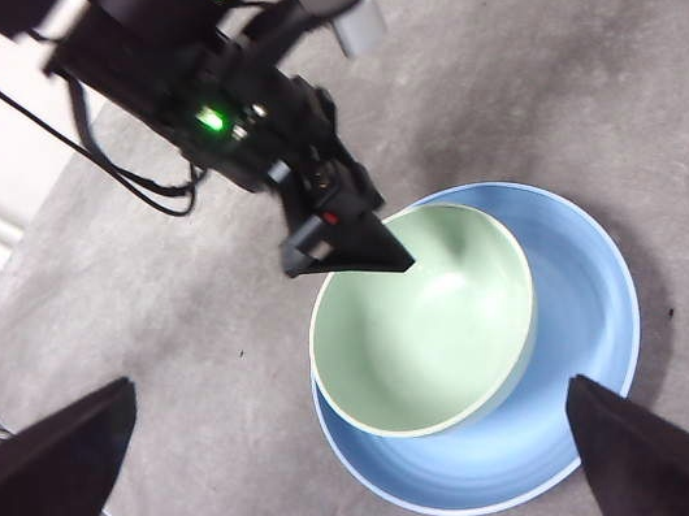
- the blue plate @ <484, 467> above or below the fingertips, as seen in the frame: below
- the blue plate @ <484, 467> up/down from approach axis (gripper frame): down by 0.15 m
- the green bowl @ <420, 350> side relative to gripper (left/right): right
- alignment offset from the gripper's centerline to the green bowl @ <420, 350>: right by 0.04 m; down by 0.12 m
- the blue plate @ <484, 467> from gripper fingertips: 0.22 m
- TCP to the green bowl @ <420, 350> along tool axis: 0.22 m
